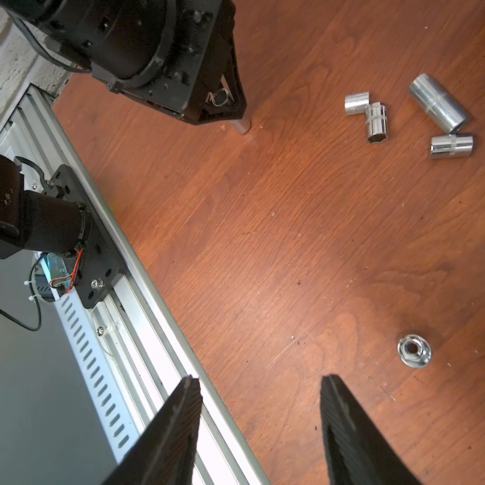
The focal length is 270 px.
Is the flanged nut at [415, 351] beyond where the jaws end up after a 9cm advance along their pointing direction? no
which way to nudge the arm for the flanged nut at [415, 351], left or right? right
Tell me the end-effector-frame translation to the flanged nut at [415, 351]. right 10.0cm; down 5.6cm; forward 7.1cm
